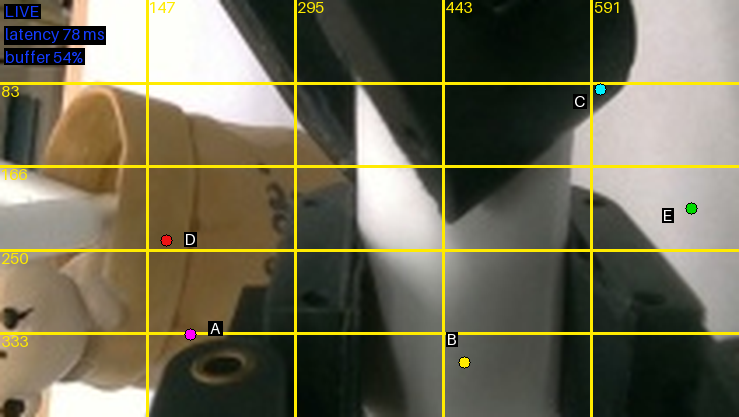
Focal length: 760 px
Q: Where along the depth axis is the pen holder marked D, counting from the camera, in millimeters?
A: 174 mm
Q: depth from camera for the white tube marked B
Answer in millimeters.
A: 77 mm
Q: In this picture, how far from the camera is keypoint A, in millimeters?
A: 179 mm
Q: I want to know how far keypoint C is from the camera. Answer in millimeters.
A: 58 mm
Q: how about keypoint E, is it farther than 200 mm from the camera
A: no
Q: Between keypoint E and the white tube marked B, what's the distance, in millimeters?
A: 90 mm
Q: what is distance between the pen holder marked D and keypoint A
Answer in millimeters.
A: 24 mm
